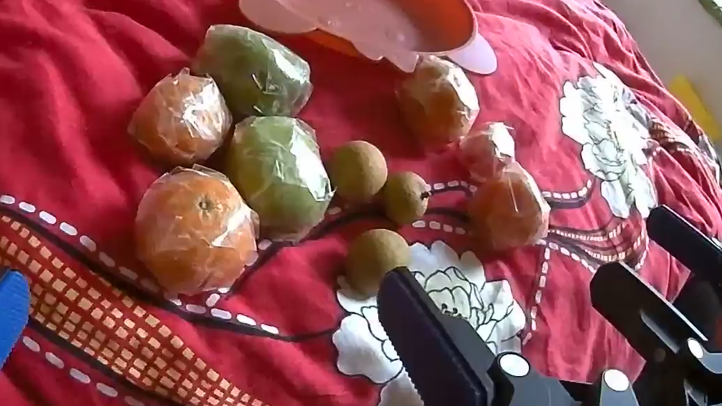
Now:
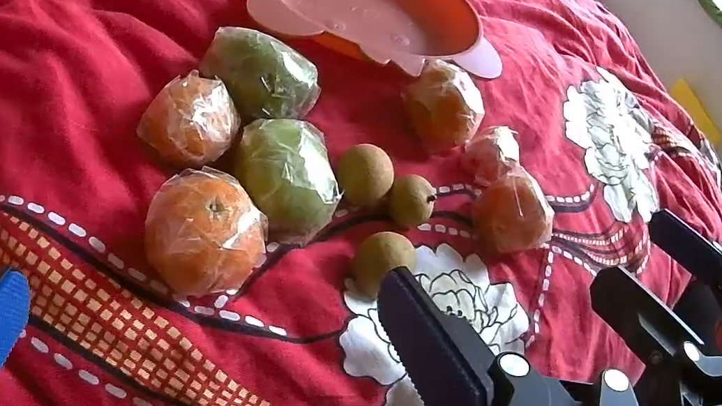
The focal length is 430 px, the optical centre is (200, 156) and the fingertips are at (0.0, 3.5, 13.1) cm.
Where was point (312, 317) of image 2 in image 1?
[305, 315]
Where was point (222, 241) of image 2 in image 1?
[212, 239]
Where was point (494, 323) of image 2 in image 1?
[490, 320]
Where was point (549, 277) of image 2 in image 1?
[546, 274]
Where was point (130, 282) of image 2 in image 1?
[121, 281]
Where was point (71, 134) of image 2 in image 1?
[62, 133]
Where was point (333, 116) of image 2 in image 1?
[325, 113]
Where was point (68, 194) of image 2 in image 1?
[58, 193]
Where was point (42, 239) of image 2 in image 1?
[33, 238]
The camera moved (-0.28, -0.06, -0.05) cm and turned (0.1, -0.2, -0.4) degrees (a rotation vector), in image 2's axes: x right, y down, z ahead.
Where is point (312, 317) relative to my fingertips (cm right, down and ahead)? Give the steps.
Match in image 1: (305, 315)
Lens distortion: too large to triangulate
Depth by eye ~ 14.4 cm
Right of the camera ~ 4.1 cm
Down from the camera ~ 5.8 cm
Offset = (right, down, depth) - fingertips = (4.1, 5.8, 14.4) - (0.0, 3.5, 13.1) = (4.1, 2.3, 1.3) cm
Between the fingers? no
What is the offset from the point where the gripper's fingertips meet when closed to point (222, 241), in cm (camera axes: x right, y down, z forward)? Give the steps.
Match in image 1: (212, 239)
Lens distortion: small
With the camera's turn undone = (212, 239) rotated by (-0.1, 0.2, 0.4) degrees = (213, 240)
Shift in x = 213 - 222 = -9 px, too small to triangulate
Depth by eye ~ 12.9 cm
Right of the camera = (x - centre x) * depth / focal length = (222 - 200) * 12.9 / 430 = 0.7 cm
Down from the camera = (y - centre y) * depth / focal length = (241 - 156) * 12.9 / 430 = 2.5 cm
Offset = (right, down, depth) - fingertips = (0.7, 2.5, 12.9) - (0.0, 3.5, 13.1) = (0.7, -1.0, -0.2) cm
Between the fingers? yes
